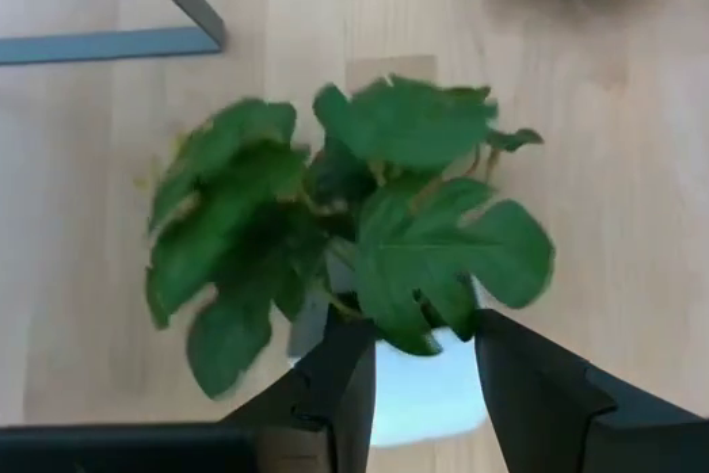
(1) Distance and direction, both horizontal and vertical, from the gripper's aim to the grey perforated stand at (197, 39)?
A. right by 11.7cm, down by 8.3cm
B. left by 11.7cm, up by 8.3cm
C. left by 11.7cm, down by 8.3cm
D. right by 11.7cm, up by 8.3cm
Solution: B
(2) If the gripper moves 9cm in the direction it points, is it still short of the grey perforated stand at (197, 39), or not?
A. Yes
B. No
Solution: A
